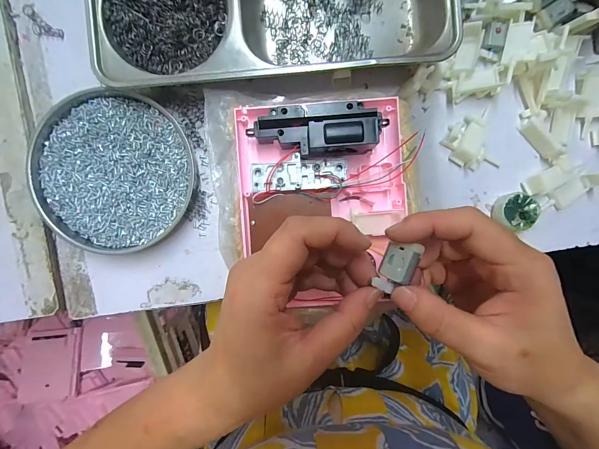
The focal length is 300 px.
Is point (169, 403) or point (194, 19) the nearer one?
point (169, 403)

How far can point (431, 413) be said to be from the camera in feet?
0.922

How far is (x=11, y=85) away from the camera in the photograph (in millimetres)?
265

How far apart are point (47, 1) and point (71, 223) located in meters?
0.199

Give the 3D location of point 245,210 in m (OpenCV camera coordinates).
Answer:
(-0.044, -0.011, 0.245)

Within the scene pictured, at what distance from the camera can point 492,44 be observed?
0.265 m

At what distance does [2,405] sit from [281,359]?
1141 mm

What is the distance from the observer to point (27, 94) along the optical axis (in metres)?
0.269

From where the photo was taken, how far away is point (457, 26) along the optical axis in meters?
0.228

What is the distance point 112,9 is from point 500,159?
1.151 feet

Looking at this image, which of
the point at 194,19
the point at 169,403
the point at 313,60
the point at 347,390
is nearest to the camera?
the point at 169,403

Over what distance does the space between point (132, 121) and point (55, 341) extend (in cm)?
76.1

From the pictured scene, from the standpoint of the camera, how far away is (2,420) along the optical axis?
814 mm

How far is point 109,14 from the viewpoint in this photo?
0.232 meters

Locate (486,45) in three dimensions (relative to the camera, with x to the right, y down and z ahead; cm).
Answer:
(16.5, -15.8, 26.6)

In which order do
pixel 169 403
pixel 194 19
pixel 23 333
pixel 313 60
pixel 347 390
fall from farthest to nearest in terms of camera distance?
pixel 23 333 → pixel 347 390 → pixel 313 60 → pixel 194 19 → pixel 169 403

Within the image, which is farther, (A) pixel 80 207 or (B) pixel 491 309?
(A) pixel 80 207

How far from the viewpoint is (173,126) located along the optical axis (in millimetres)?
259

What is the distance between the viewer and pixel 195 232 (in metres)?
0.282

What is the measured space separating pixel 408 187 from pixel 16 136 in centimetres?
34.3

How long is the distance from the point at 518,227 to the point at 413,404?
188 millimetres

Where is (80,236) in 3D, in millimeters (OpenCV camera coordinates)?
(-192, 11, 263)

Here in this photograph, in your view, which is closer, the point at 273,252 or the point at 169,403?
the point at 273,252
